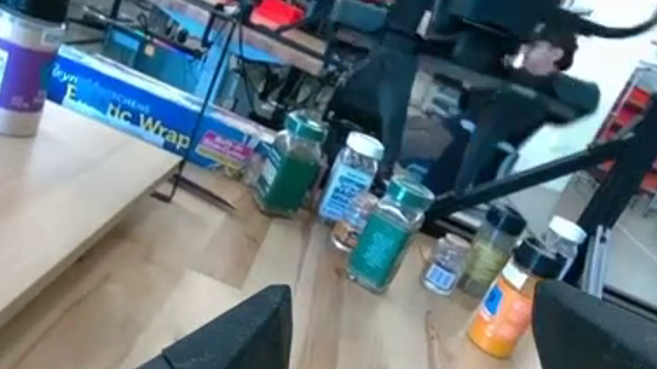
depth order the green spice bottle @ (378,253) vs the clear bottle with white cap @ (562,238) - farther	The clear bottle with white cap
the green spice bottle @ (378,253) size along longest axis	0.114 meters
